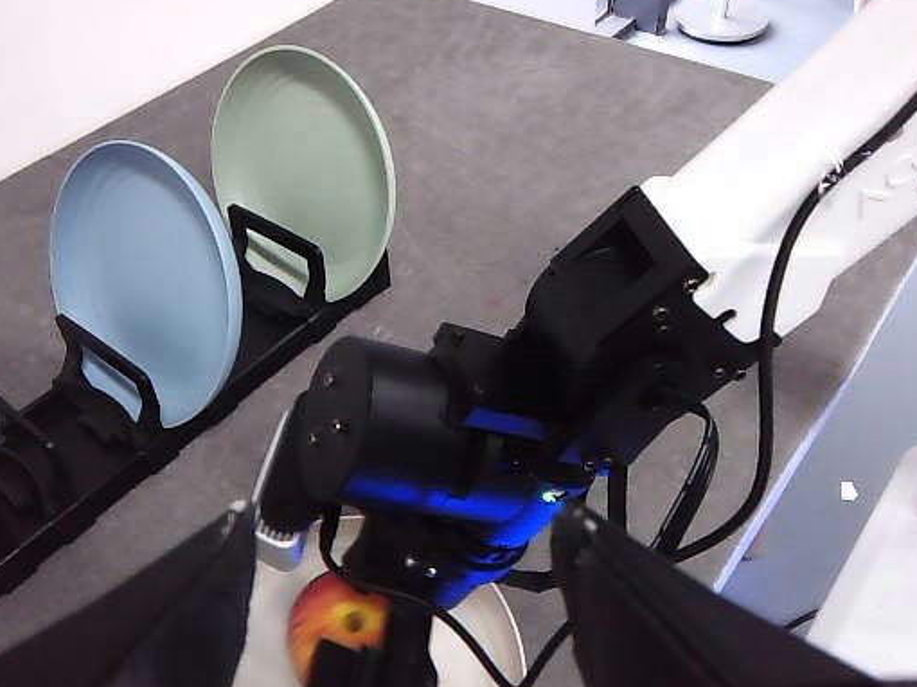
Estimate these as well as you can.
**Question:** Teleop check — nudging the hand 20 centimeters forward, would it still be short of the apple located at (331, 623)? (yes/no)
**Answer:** yes

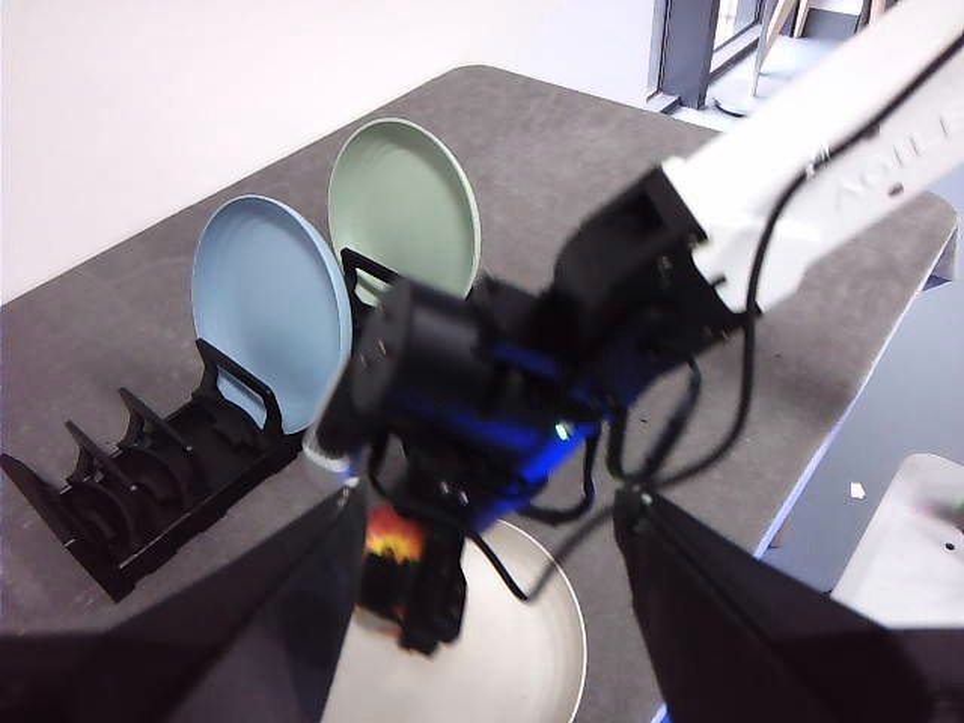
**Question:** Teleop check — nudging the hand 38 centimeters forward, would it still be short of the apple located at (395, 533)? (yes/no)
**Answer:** no

